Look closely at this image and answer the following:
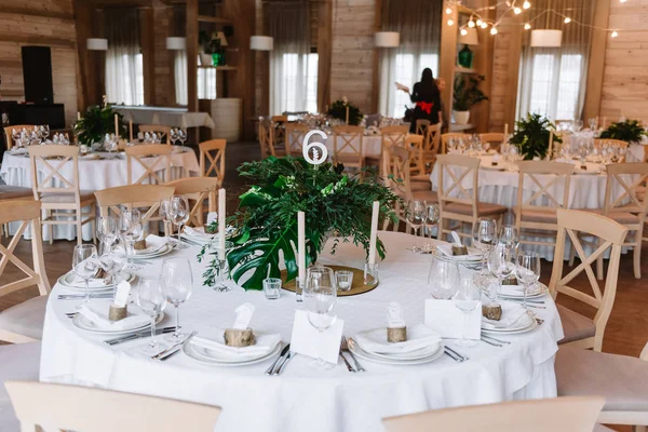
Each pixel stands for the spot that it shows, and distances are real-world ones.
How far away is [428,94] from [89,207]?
5592 millimetres

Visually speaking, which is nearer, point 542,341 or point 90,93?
point 542,341

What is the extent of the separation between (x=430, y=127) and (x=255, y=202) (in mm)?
7161

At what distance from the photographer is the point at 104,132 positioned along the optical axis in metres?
7.11

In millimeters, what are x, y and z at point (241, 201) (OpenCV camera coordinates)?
(-323, -57, 2602)

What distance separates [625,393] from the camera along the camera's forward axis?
2422 mm

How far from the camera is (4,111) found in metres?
12.0

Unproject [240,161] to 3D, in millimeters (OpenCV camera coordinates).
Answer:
(-1563, -1018, 12422)

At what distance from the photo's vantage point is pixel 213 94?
17656mm

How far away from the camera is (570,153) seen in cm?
698

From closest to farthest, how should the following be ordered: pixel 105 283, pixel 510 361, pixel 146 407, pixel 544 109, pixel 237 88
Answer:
pixel 146 407, pixel 510 361, pixel 105 283, pixel 544 109, pixel 237 88

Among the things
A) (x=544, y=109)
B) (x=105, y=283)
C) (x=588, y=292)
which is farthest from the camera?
(x=544, y=109)

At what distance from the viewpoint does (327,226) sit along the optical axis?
2.53 meters

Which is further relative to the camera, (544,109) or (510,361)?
(544,109)

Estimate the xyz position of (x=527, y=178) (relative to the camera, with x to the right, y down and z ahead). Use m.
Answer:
(1.78, -0.33, 5.82)

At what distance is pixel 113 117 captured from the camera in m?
7.22

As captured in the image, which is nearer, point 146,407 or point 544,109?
point 146,407

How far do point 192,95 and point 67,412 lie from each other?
44.3 feet

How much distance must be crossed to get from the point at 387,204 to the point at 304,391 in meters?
1.10

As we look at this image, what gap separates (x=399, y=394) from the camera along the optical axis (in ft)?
6.05

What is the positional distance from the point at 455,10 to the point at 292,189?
8.98m

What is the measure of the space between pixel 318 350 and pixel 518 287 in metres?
1.01

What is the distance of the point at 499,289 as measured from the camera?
2.50 m
